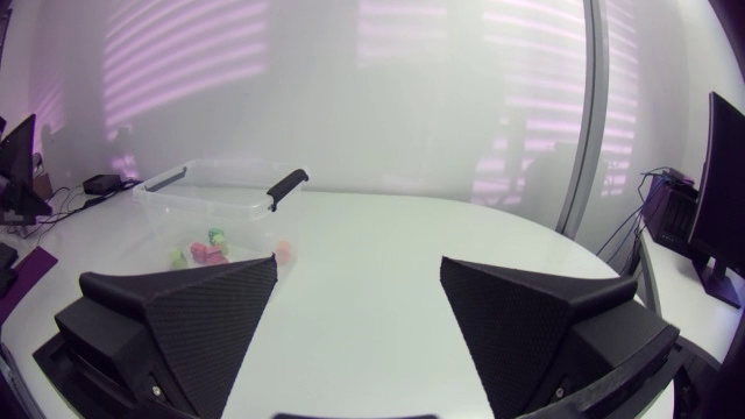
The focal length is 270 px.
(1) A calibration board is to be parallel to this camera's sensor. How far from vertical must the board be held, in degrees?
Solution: 25 deg
